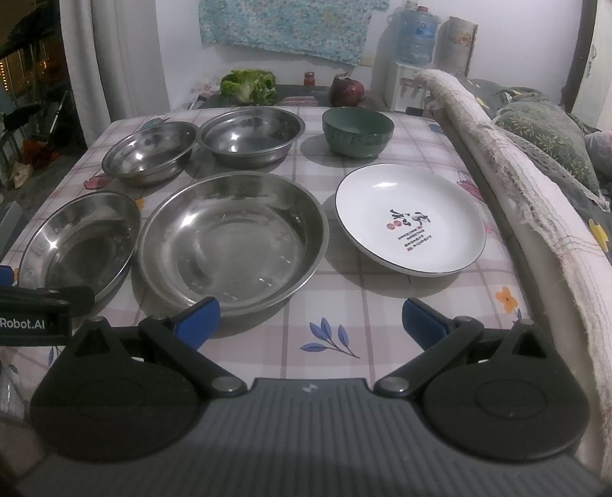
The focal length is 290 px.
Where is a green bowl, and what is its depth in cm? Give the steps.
Location: (351, 123)
Edges: (323, 132), (393, 132)
Apparent span = 393 - 323 = 70 px
True span ≈ 10.6 cm
Distance from the camera = focal length × true span / apparent span = 290 × 10.6 / 70 = 43.9 cm
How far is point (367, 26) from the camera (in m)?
1.647
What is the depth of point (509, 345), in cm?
6.2
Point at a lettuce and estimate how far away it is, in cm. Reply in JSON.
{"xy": [251, 85], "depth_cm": 69.9}
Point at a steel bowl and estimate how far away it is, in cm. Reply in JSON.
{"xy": [241, 239], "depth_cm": 31.6}
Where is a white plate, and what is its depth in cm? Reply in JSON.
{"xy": [404, 216], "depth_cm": 34.1}
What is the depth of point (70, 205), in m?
0.298
